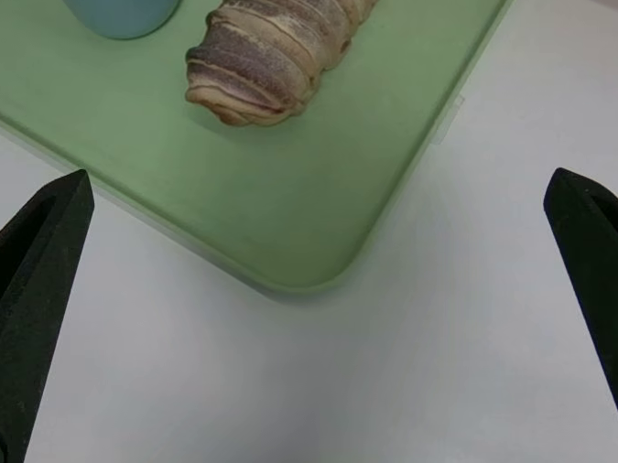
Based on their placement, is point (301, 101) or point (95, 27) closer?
point (301, 101)

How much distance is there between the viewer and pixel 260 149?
1.021 feet

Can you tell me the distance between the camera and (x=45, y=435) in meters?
0.28

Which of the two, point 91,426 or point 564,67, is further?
point 564,67

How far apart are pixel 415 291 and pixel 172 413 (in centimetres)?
12.9

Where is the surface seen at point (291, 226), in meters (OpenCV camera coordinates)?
(-0.009, -0.003, 0.299)

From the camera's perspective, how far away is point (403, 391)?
27.7cm

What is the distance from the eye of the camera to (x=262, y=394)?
0.28 meters

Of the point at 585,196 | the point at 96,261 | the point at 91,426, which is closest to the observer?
the point at 585,196

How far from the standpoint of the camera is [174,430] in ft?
0.92

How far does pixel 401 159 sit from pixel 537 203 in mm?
68

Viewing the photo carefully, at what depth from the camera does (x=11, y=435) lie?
0.08 metres

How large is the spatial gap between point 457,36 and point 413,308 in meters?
0.15

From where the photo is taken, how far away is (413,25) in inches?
12.75

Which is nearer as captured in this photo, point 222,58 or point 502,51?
point 222,58

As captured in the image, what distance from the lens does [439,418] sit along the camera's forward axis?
27.2 cm

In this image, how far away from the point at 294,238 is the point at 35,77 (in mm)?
183

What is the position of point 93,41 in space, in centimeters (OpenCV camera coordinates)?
(-12.7, -11.2, 33.7)

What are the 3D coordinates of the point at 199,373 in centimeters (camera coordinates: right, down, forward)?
(-5.3, 6.9, 28.5)

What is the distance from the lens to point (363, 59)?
12.61 inches

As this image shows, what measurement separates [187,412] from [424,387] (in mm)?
111

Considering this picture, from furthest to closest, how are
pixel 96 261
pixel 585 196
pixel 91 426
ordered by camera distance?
pixel 96 261 → pixel 91 426 → pixel 585 196

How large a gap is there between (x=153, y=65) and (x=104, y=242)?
105mm
